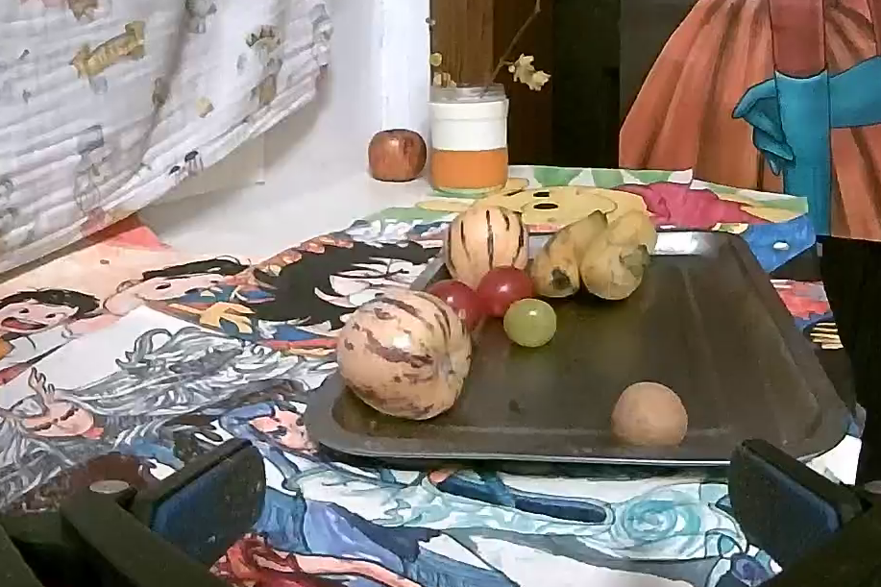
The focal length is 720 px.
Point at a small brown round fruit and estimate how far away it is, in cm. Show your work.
Pixel: (650, 414)
Edge pixels: (612, 414), (687, 414)
Apparent span = 687 - 612 = 75 px
Real span ~ 2.6 cm
Distance = focal length * real span / apparent span = 720 * 2.6 / 75 = 25.0 cm
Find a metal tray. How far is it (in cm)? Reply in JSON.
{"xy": [704, 328], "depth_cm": 36.0}
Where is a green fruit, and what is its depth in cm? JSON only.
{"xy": [533, 319], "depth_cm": 34.8}
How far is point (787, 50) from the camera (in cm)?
85.5
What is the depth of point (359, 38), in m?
0.789
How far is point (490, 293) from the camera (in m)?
0.386
